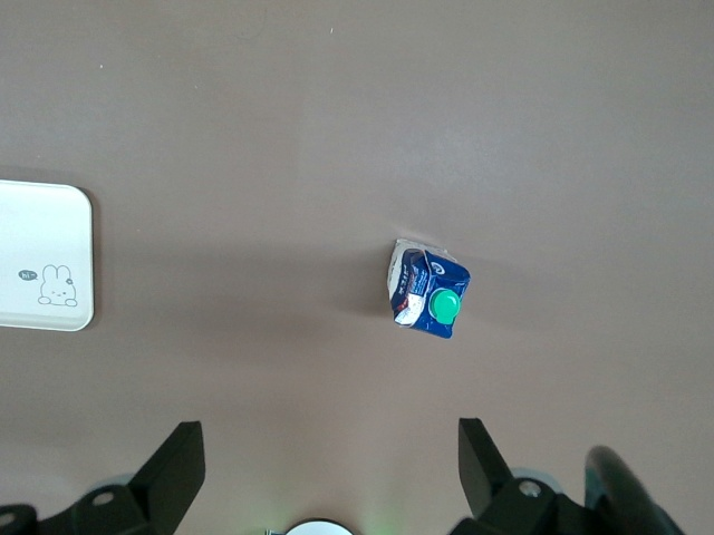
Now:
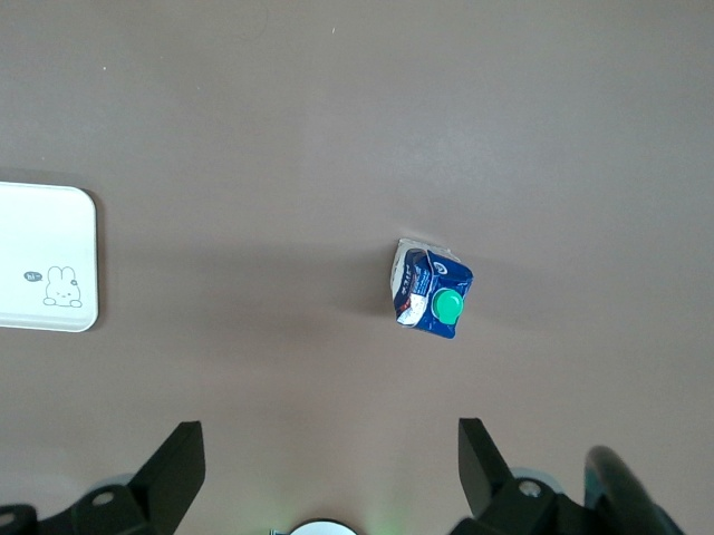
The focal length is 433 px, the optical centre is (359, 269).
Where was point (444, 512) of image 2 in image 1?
[442, 512]
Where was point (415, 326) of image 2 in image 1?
[412, 325]
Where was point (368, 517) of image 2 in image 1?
[364, 517]
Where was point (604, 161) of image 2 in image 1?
[599, 162]
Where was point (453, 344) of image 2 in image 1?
[450, 344]
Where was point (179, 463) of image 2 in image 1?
on the gripper
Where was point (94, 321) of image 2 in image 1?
[89, 320]
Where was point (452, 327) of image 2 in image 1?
[449, 327]
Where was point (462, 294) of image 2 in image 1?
[459, 294]
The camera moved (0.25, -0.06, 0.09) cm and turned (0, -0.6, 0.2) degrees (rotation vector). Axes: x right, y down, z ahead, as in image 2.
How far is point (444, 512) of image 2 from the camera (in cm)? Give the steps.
In image 1: (442, 512)
Lens distortion: small
With the camera's turn undone = (442, 512) rotated by (0, 0.6, -0.2) degrees = (448, 512)
Disparity in x = 448 - 444 = 4 px, too small to triangulate
Estimated depth ≈ 70.7 cm
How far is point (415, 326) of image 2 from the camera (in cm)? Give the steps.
In image 1: (412, 325)
Lens distortion: small
With the camera's turn undone = (412, 325) rotated by (0, 0.6, -0.2) degrees = (417, 325)
Disparity in x = 417 - 415 = 2 px, too small to triangulate
Estimated depth ≈ 44.8 cm
